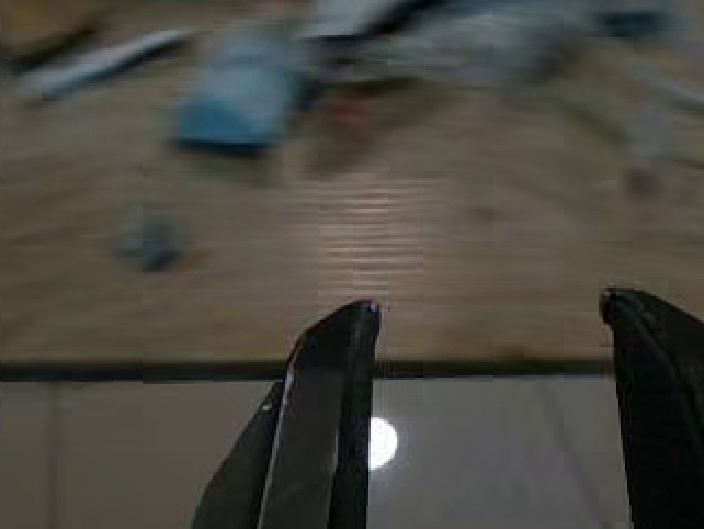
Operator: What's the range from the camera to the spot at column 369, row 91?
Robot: 11.9 inches.
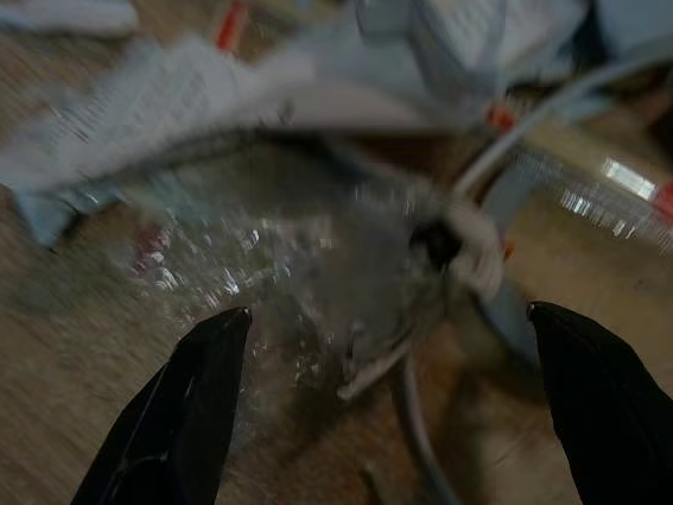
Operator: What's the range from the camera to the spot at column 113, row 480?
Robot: 2.5 inches.
